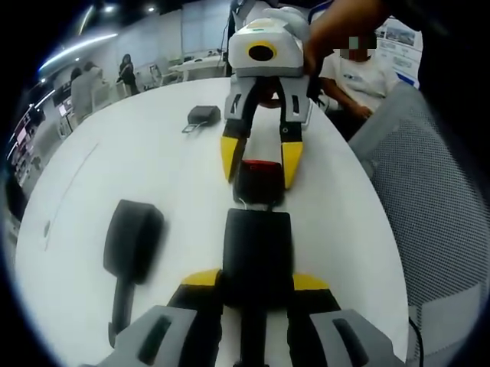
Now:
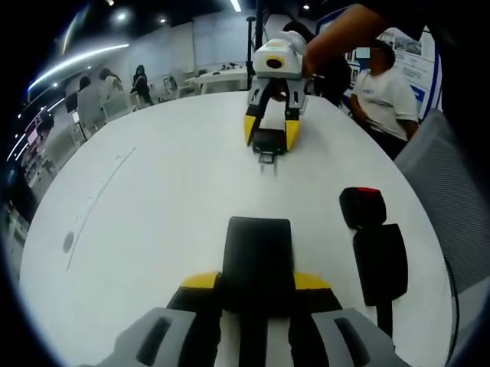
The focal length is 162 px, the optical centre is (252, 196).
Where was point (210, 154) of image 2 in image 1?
[138, 143]
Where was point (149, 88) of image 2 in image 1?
[135, 76]
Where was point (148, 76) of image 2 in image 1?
[135, 65]
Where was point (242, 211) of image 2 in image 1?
[135, 187]
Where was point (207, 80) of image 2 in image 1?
[188, 68]
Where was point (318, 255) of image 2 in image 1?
[171, 226]
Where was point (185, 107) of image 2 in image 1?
[146, 99]
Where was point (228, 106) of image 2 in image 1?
[179, 95]
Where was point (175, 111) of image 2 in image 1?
[137, 104]
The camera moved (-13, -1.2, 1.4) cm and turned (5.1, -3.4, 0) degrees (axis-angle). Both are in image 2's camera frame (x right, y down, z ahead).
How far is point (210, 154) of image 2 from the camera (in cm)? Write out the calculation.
In image 1: (138, 143)
Lens distortion: too large to triangulate
Depth: about 23.6 cm
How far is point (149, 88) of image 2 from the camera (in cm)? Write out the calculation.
In image 1: (135, 76)
Lens distortion: too large to triangulate
Depth: about 281.4 cm
